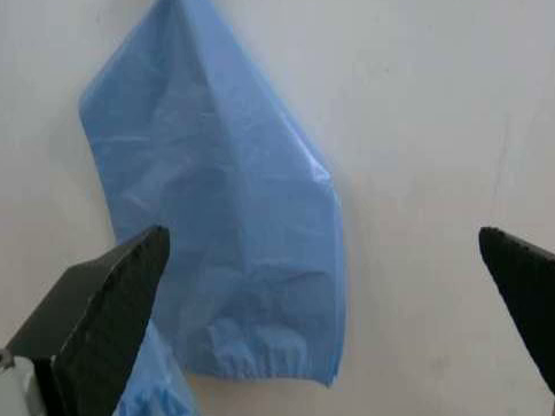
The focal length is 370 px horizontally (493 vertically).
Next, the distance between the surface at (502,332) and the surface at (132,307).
577 mm or so.
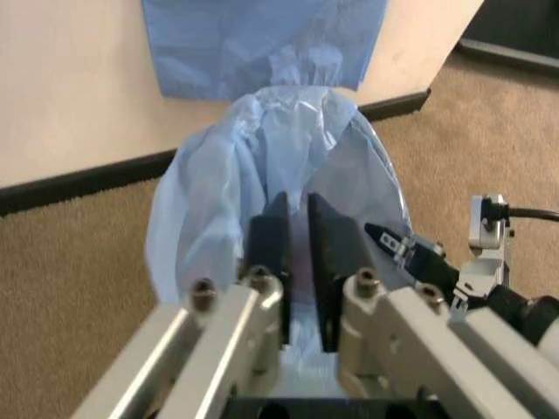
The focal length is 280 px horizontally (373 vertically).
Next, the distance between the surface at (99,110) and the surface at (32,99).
75 mm or so.
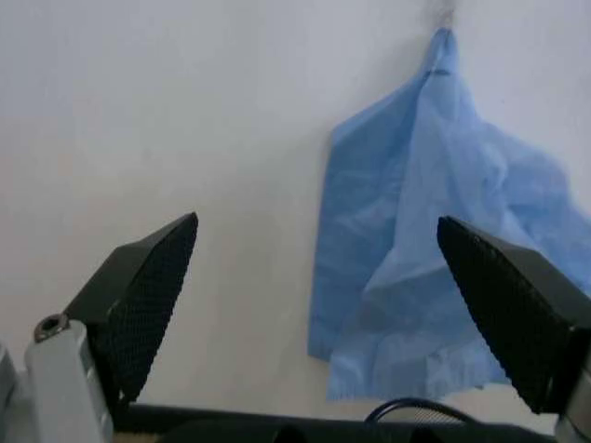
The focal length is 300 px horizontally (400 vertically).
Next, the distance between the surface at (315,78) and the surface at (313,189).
133 mm or so.
